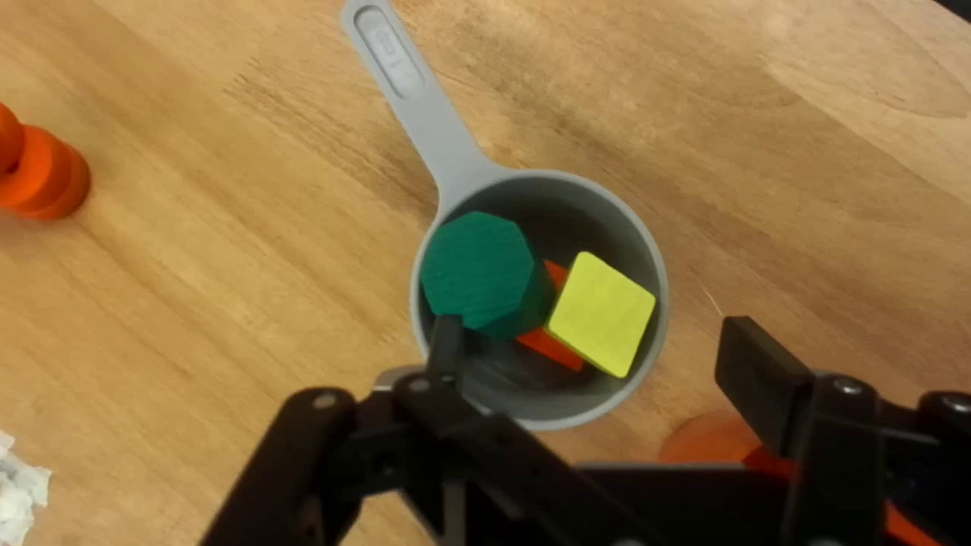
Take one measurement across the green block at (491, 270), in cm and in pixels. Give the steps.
Actual span ≈ 3.7 cm
Edges: (468, 328), (512, 222)
Span in the image = √((512 − 468)² + (328 − 222)²) = 115 px
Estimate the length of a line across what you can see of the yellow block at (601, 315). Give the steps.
Actual span ≈ 2.9 cm
Edges: (582, 355), (622, 274)
Span in the image = √((622 − 582)² + (355 − 274)²) = 90 px
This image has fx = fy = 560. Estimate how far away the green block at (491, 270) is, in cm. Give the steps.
Distance = focal length × actual span ÷ span in the image = 560 × 3.7 ÷ 115 = 18.0 cm
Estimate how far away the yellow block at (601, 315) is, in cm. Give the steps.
Distance = focal length × actual span ÷ span in the image = 560 × 2.9 ÷ 90 = 18.0 cm
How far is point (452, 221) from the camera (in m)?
0.195
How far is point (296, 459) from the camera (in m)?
0.094
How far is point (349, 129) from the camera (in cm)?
25.4
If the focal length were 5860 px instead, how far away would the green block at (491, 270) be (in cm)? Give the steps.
Distance = focal length × actual span ÷ span in the image = 5860 × 3.7 ÷ 115 = 188.5 cm
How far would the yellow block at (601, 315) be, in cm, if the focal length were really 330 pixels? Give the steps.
Distance = focal length × actual span ÷ span in the image = 330 × 2.9 ÷ 90 = 10.6 cm
